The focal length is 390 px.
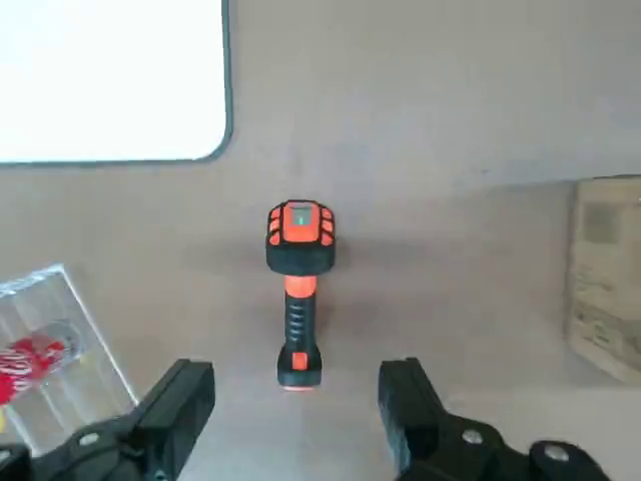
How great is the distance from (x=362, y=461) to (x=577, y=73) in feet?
1.725

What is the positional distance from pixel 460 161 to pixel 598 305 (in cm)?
20.8

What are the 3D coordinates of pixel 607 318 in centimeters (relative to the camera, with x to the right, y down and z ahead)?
(28.6, 7.4, 38.6)

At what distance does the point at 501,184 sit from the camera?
441mm

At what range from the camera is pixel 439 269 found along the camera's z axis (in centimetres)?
45.6

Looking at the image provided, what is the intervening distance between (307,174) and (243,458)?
370 millimetres

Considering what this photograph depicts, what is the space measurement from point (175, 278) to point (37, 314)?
0.176m

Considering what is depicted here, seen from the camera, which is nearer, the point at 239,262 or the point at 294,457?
the point at 239,262

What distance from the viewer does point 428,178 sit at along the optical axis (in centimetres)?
44.2

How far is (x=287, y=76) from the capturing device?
0.428m

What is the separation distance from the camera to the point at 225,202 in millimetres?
450

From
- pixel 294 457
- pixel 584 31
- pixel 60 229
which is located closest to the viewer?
pixel 584 31

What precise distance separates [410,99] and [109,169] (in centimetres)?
35.3

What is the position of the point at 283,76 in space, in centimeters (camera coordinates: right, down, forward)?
(-4.4, -18.6, 42.8)

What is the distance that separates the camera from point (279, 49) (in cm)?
42.4

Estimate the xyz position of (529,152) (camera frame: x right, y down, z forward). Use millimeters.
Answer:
(233, -104, 436)

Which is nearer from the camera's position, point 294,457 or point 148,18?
point 148,18

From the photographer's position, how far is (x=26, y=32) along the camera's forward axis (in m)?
0.424

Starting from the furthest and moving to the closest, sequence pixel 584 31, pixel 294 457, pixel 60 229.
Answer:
pixel 294 457 > pixel 60 229 > pixel 584 31

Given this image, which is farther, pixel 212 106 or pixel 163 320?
pixel 163 320

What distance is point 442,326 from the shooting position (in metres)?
0.466

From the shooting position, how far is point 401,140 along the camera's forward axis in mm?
436

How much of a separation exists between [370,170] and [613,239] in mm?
253
